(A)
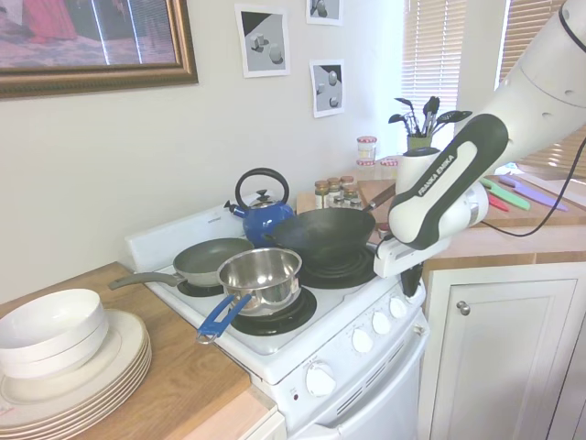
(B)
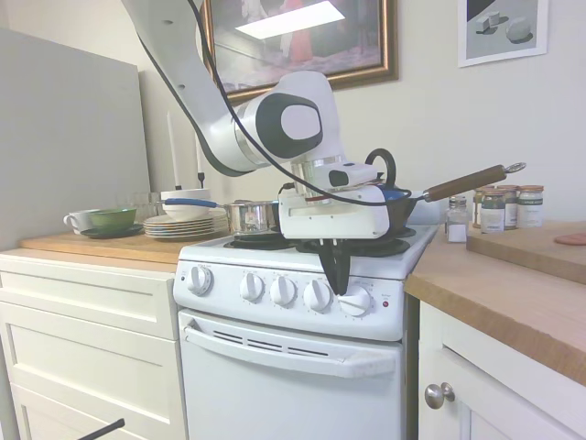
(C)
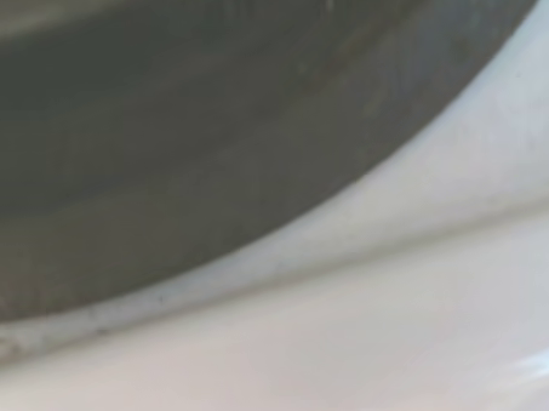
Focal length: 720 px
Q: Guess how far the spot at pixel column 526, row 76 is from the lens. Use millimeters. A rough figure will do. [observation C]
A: 115mm.
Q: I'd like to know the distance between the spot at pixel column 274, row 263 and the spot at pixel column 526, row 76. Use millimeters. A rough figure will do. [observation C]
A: It's about 50mm.
